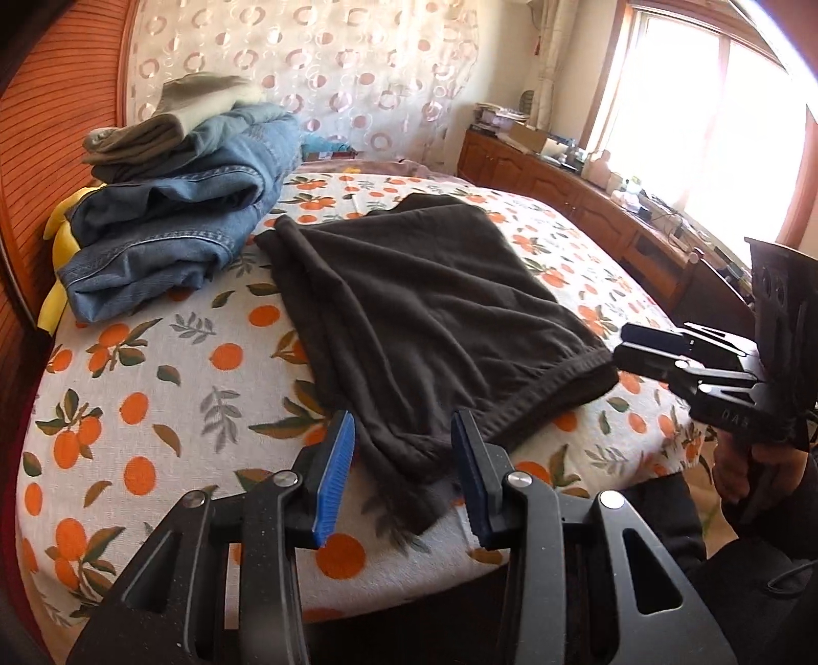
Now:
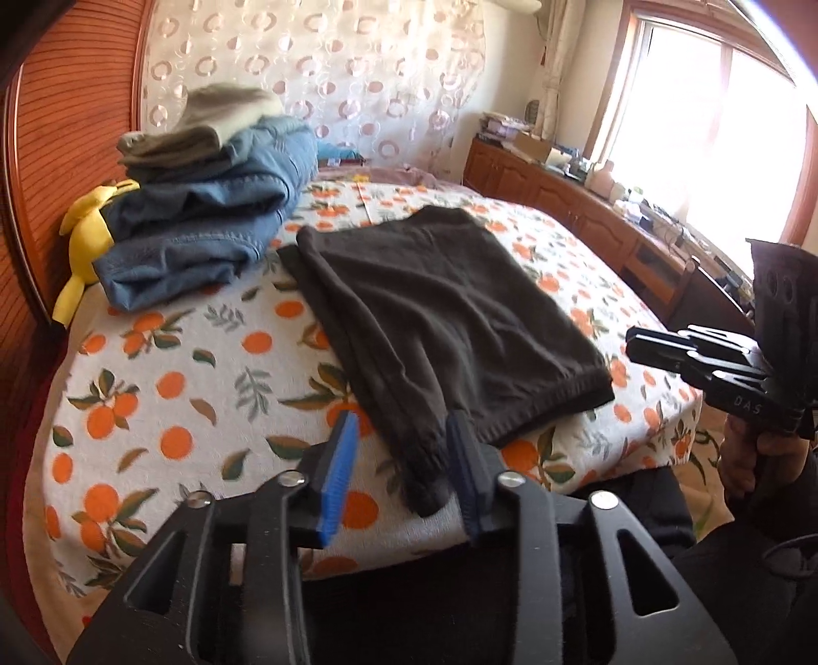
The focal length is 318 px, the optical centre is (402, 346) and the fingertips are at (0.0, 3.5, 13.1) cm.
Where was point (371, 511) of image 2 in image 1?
[357, 558]
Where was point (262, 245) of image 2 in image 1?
[235, 244]
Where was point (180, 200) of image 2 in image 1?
[144, 198]
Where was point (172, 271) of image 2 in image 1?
[136, 277]
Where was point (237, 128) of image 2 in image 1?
[206, 115]
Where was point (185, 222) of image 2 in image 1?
[151, 222]
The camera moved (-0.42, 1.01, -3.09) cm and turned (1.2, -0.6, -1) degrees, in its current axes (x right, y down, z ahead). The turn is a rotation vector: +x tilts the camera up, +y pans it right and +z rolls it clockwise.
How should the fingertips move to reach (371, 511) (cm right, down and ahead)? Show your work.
Match in image 1: (357, 558)
Lens distortion: too large to triangulate
Depth by eye: about 14.1 cm
Right of the camera: about -1.5 cm
Down from the camera: about 8.2 cm
From the fingertips = (right, down, depth) - fingertips = (-1.5, 8.2, 14.1) - (0.0, 3.5, 13.1) = (-1.5, 4.7, 1.0) cm
Between the fingers? no
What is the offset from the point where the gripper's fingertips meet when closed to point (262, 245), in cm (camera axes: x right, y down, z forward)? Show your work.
Match in image 1: (235, 244)
Lens distortion: too large to triangulate
Depth by eye: about 24.7 cm
Right of the camera: about -12.2 cm
Down from the camera: about -8.7 cm
From the fingertips = (right, down, depth) - fingertips = (-12.2, -8.7, 24.7) - (0.0, 3.5, 13.1) = (-12.2, -12.2, 11.6) cm
Between the fingers? no
